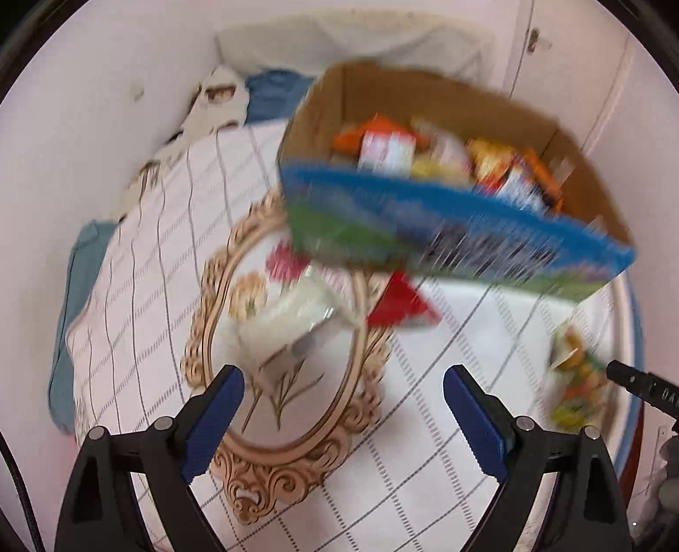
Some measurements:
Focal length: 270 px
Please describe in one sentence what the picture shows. An open cardboard box holding colourful packets stands on a patterned cloth, with several small items lying in front of it and dark gripper jaws visible at the lower edge.
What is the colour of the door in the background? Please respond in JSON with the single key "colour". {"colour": "white"}
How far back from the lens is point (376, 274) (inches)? 9.8 inches
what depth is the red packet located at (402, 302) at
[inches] 8.5 inches
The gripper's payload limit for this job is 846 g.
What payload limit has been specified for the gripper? 846 g
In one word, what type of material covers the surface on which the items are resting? Cloth
